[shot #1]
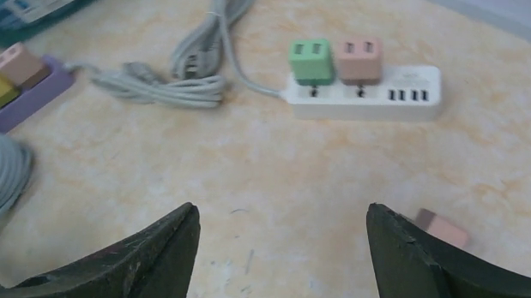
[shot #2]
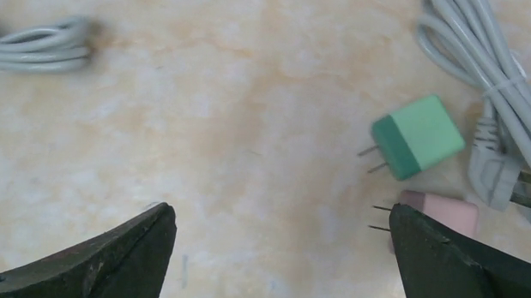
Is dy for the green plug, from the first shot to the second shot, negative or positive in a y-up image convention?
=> Negative
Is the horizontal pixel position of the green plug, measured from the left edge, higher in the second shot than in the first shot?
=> Yes
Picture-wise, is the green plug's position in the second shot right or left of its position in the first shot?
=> Right
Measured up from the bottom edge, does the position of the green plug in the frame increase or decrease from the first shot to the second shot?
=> Decrease
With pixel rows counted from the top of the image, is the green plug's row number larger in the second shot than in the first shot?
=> Yes
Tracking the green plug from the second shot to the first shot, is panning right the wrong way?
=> Yes
